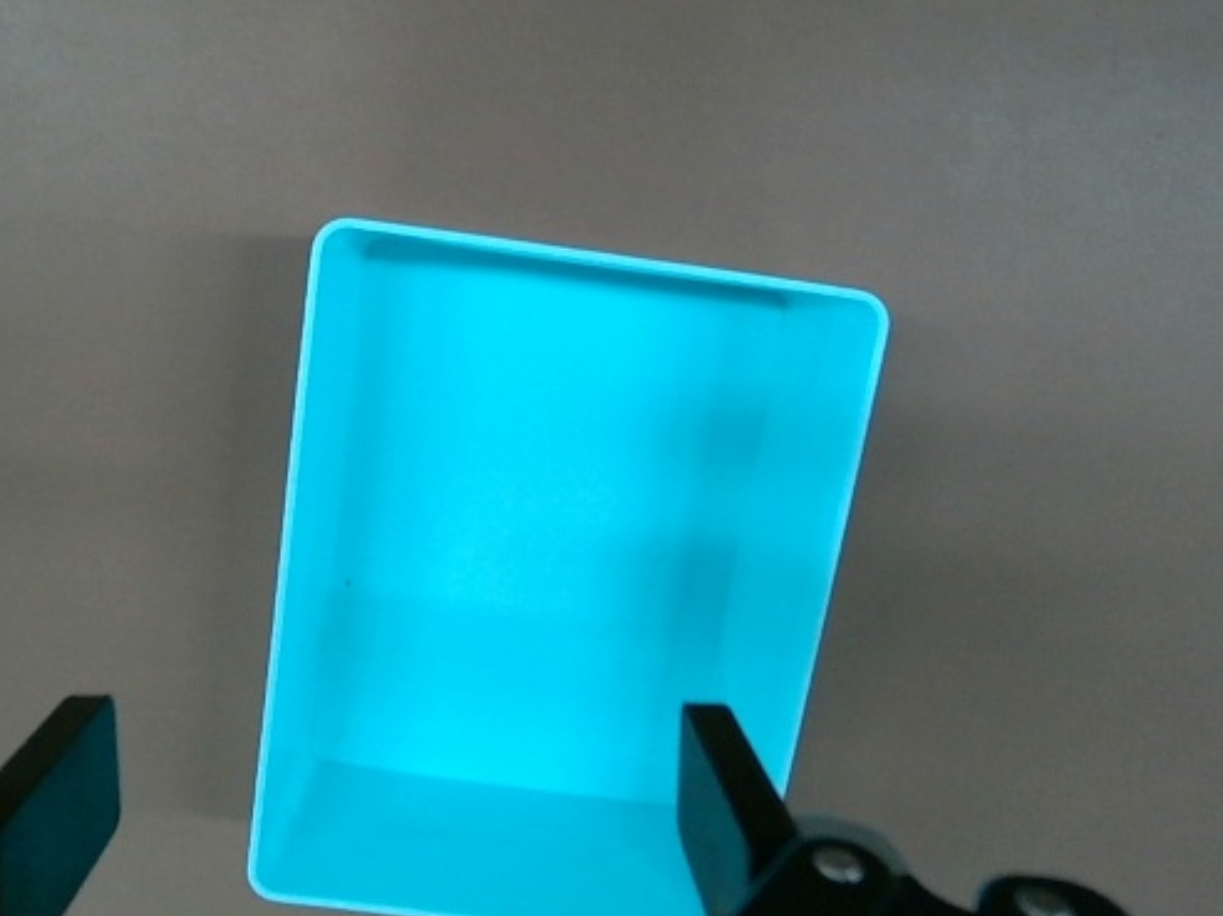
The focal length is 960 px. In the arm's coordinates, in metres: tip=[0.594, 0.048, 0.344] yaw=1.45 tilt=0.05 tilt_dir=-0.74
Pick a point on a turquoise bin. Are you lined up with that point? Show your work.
Turquoise bin: at (571, 475)
Where the gripper would land: (460, 390)
Gap right in the image ~ 0.057 m
Gap up in the image ~ -0.044 m
Image right, in the arm's axes = (cos(yaw), sin(yaw)) = (cos(1.45), sin(1.45)) = (0.121, 0.993)
Image up, in the arm's axes = (-sin(yaw), cos(yaw)) = (-0.993, 0.121)
Move = gap right * image right + gap up * image up = 0.057 * (0.121, 0.993) + (-0.044) * (-0.993, 0.121) = (0.051, 0.051) m
New position = tip + move = (0.594, 0.048) + (0.051, 0.051) = (0.645, 0.099) m
Length of the move = sqrt(0.051**2 + 0.051**2) = 0.072 m
Lined up (within 0.02 m)? 0.072 >= 0.02, so no
